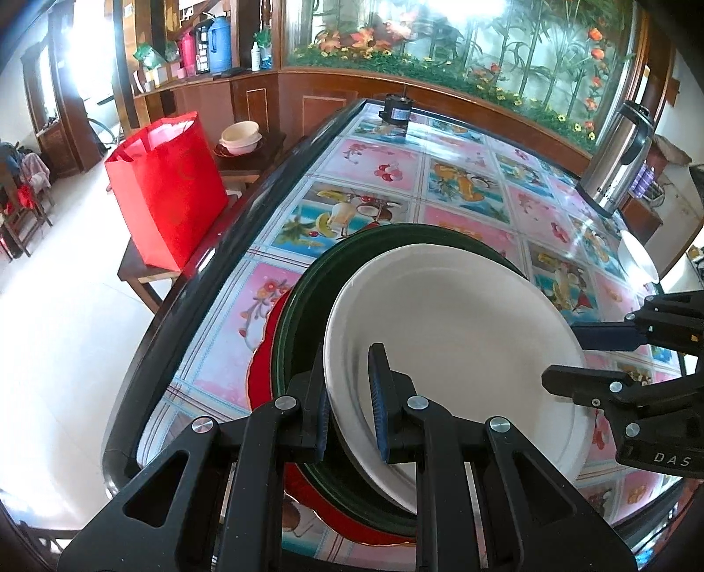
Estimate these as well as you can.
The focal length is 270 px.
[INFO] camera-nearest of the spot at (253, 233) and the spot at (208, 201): spot at (253, 233)
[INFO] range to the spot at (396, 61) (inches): 35.8
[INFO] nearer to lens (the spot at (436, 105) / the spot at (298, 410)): spot at (298, 410)
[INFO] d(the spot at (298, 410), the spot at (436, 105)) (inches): 52.4
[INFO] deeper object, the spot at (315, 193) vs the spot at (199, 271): spot at (315, 193)
